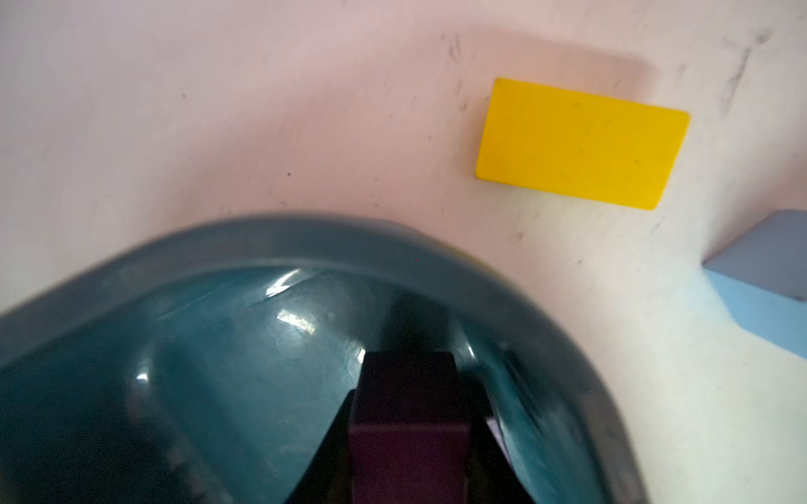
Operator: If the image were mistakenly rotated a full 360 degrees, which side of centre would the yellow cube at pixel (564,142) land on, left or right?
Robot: right
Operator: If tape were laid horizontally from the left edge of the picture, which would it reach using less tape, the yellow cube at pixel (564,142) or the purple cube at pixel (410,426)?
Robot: the purple cube
